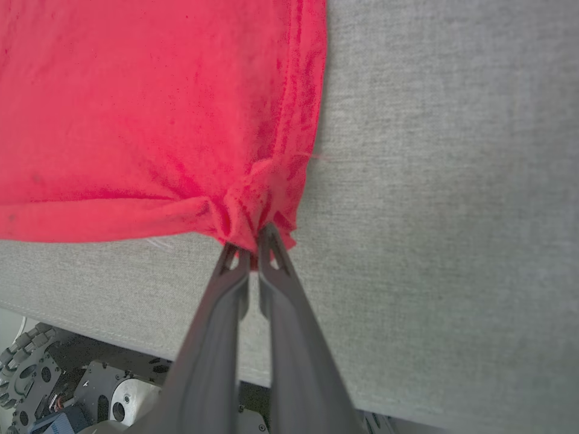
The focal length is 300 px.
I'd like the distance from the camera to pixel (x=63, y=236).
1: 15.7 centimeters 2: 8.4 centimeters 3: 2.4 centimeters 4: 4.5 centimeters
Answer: 1
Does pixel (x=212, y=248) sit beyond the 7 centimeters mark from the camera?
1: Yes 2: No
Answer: 1
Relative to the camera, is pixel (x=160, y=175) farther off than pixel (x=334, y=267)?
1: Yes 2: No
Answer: 1
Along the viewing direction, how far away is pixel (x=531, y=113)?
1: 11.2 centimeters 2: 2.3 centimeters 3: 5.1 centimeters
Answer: 1
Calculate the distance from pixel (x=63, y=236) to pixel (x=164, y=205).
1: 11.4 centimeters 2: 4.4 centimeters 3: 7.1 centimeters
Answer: 3
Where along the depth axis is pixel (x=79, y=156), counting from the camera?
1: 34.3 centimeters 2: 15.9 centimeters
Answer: 2
